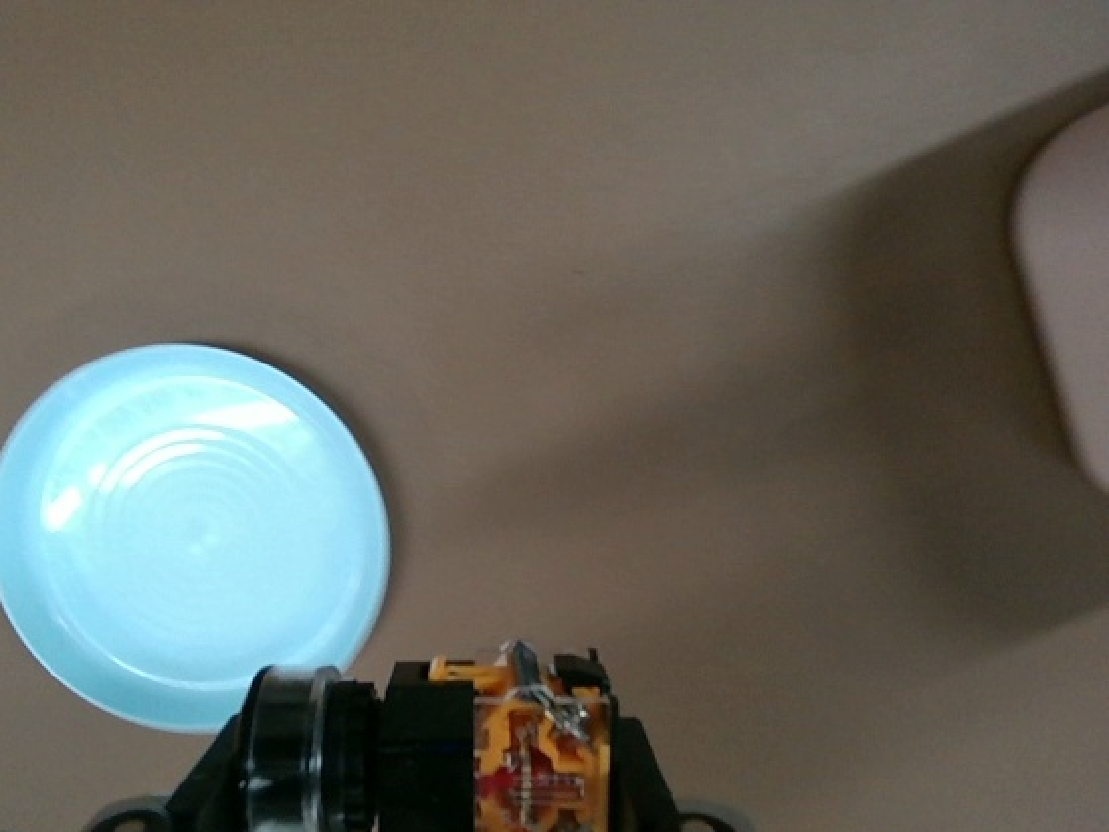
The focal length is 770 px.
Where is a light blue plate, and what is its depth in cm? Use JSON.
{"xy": [187, 516], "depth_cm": 36.7}
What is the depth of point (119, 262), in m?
0.354
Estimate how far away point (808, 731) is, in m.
0.409
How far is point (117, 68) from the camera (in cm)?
34.0
